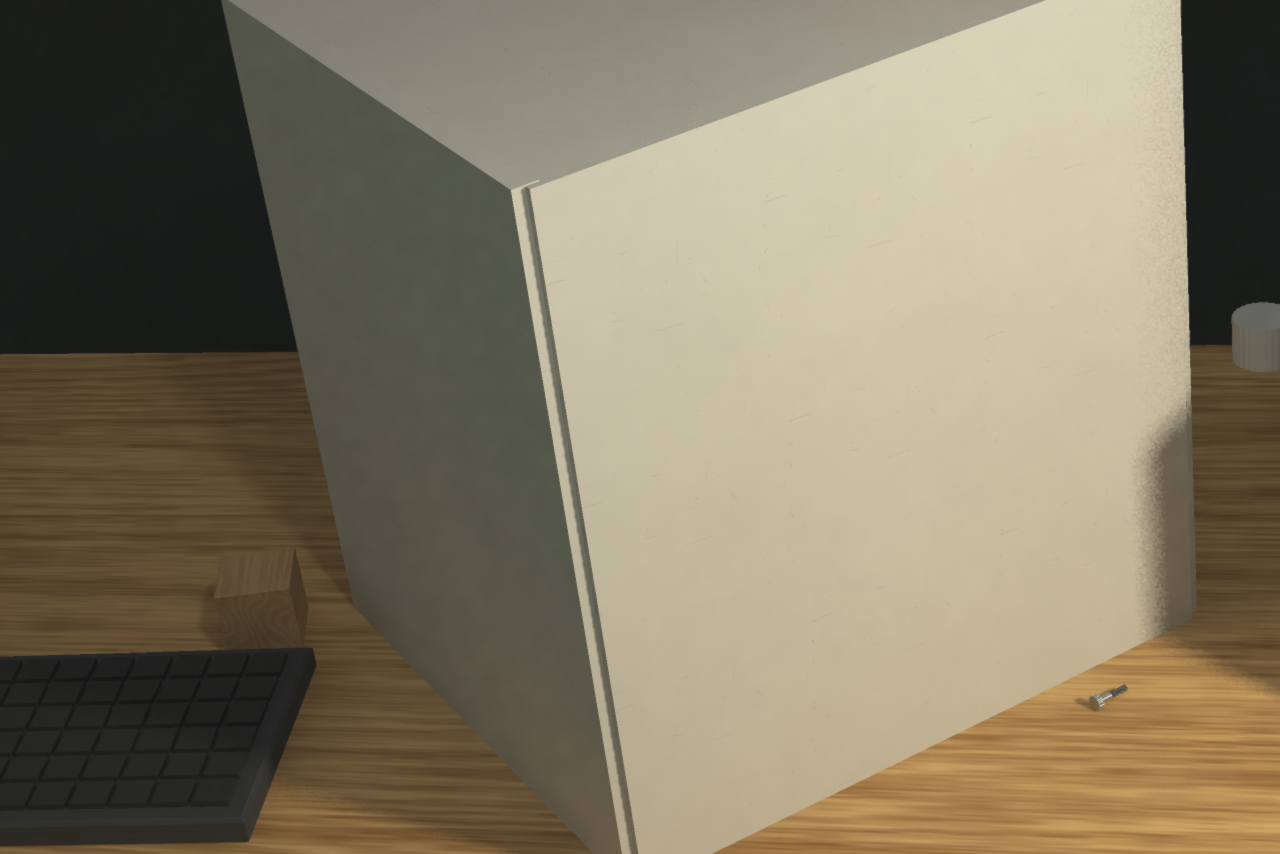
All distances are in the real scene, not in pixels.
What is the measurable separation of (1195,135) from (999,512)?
599mm

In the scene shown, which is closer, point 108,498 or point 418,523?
point 418,523

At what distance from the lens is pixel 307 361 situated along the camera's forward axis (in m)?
1.252

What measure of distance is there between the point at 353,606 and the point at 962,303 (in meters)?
0.392

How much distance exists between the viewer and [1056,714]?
1.189 m

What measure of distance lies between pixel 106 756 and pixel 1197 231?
2.664ft

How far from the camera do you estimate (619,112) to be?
100.9cm

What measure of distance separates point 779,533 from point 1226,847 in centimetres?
22.4

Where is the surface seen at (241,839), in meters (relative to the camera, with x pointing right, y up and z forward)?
(-0.174, -0.181, 1.181)

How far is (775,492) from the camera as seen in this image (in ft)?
3.532

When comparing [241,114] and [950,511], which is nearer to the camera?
[950,511]

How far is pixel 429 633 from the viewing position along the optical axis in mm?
1239

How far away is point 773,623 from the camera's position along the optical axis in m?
1.104

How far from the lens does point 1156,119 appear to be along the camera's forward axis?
1104 millimetres

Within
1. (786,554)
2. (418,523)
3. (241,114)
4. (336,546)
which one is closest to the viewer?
(786,554)

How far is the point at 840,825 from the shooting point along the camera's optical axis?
1142mm

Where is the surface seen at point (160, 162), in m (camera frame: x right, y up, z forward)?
(-0.327, 0.180, 1.839)

